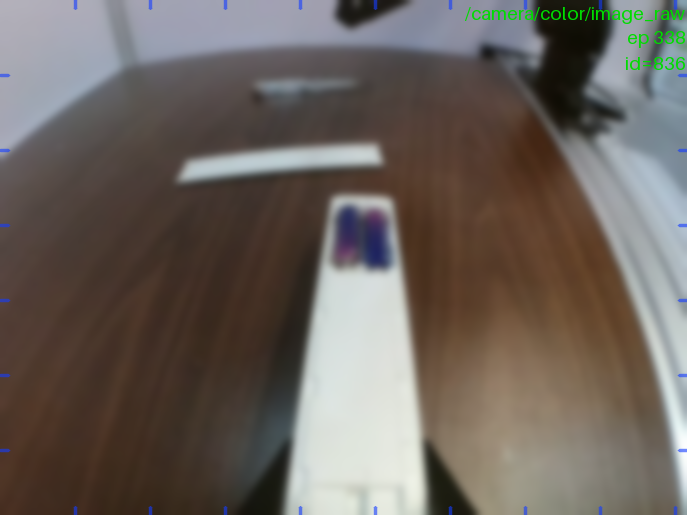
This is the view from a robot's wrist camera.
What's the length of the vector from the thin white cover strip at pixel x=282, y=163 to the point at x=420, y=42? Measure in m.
~0.445m
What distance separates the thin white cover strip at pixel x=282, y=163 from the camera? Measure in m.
~0.248m
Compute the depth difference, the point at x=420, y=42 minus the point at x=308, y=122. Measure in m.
~0.226m
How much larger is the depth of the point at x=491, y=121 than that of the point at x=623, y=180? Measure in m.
~0.059m
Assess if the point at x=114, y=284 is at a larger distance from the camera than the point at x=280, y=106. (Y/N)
N
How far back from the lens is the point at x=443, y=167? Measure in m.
~0.248m
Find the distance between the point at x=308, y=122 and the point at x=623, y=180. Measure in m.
~0.283m
